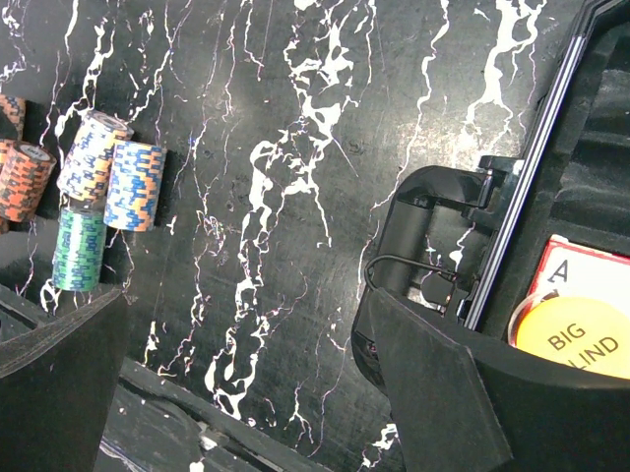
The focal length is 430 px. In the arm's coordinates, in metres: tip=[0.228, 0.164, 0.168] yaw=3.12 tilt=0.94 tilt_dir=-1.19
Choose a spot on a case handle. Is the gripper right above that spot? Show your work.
Case handle: pixel (418, 212)
Spot straight below the gripper: (357, 261)
Error right in the image ≈ 0.040 m
Error up in the image ≈ 0.031 m
Image right, in the arm's axes = (cos(yaw), sin(yaw)) = (cos(3.12), sin(3.12)) = (-1.000, 0.022)
Image up, in the arm's axes = (-sin(yaw), cos(yaw)) = (-0.022, -1.000)
Move = error right × image right + error up × image up = 0.040 × (-1.000, 0.022) + 0.031 × (-0.022, -1.000) = (-0.041, -0.030) m
Goal = tip + move = (0.228, 0.164) + (-0.041, -0.030) = (0.187, 0.134) m
Distance to move = √((-0.041)² + (-0.030)²) = 0.051 m
Lined up (within 0.02 m)? 0.051 ≥ 0.02, so no
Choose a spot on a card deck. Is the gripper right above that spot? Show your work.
Card deck: pixel (595, 285)
Spot straight below the gripper: (357, 261)
Error right in the image ≈ 0.123 m
Error up in the image ≈ -0.005 m
Image right, in the arm's axes = (cos(yaw), sin(yaw)) = (cos(3.12), sin(3.12)) = (-1.000, 0.022)
Image up, in the arm's axes = (-sin(yaw), cos(yaw)) = (-0.022, -1.000)
Move = error right × image right + error up × image up = 0.123 × (-1.000, 0.022) + (-0.005) × (-0.022, -1.000) = (-0.123, 0.008) m
Goal = tip + move = (0.228, 0.164) + (-0.123, 0.008) = (0.105, 0.172) m
Distance to move = √((-0.123)² + 0.008²) = 0.123 m
Lined up (within 0.02 m)? 0.123 ≥ 0.02, so no
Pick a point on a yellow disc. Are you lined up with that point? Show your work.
Yellow disc: pixel (583, 339)
Spot straight below the gripper: (357, 261)
Error right in the image ≈ 0.117 m
Error up in the image ≈ -0.030 m
Image right, in the arm's axes = (cos(yaw), sin(yaw)) = (cos(3.12), sin(3.12)) = (-1.000, 0.022)
Image up, in the arm's axes = (-sin(yaw), cos(yaw)) = (-0.022, -1.000)
Move = error right × image right + error up × image up = 0.117 × (-1.000, 0.022) + (-0.030) × (-0.022, -1.000) = (-0.116, 0.033) m
Goal = tip + move = (0.228, 0.164) + (-0.116, 0.033) = (0.112, 0.197) m
Distance to move = √((-0.116)² + 0.033²) = 0.121 m
Lined up (within 0.02 m)? 0.121 ≥ 0.02, so no
